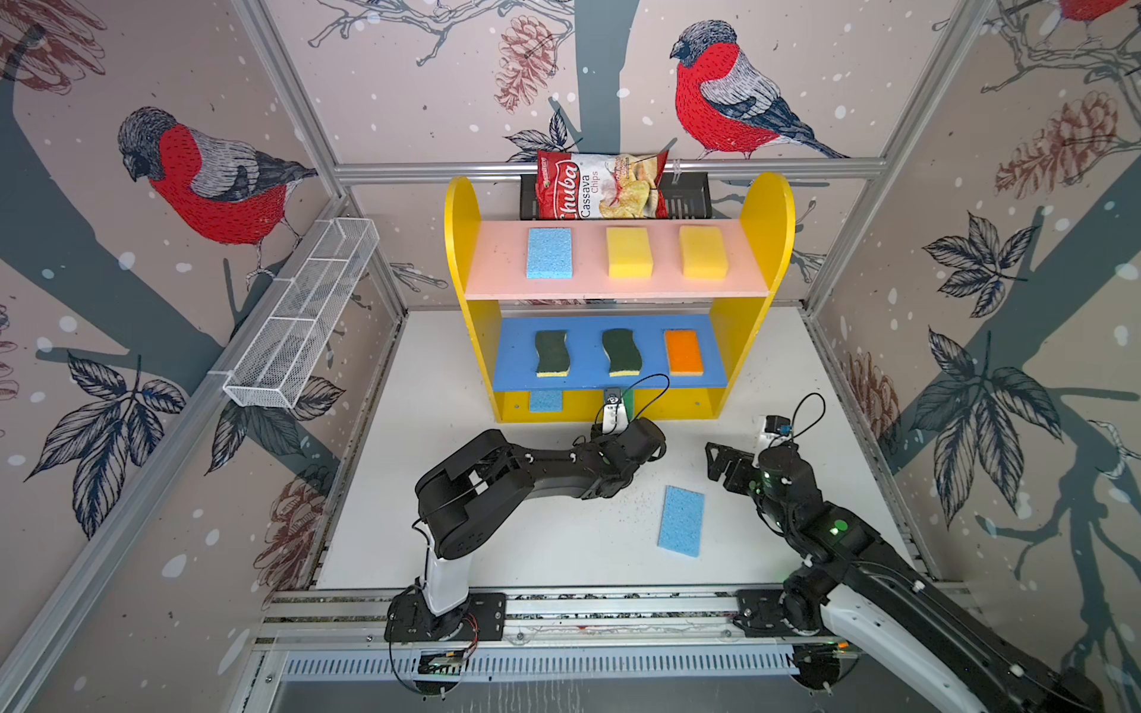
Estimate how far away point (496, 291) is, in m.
0.69
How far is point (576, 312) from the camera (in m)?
1.27
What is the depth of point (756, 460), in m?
0.64
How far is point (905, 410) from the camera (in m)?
0.91
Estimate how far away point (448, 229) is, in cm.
62.9
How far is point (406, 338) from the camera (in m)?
1.19
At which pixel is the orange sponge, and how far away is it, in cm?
(684, 349), 93.3 cm
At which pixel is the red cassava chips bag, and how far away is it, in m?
(570, 186), 0.890 m
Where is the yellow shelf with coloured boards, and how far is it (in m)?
(555, 314), 1.254 m
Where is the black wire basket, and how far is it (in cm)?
(683, 191), 94.4 cm
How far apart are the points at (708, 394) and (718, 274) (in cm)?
40.3
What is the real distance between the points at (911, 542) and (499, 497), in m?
0.85
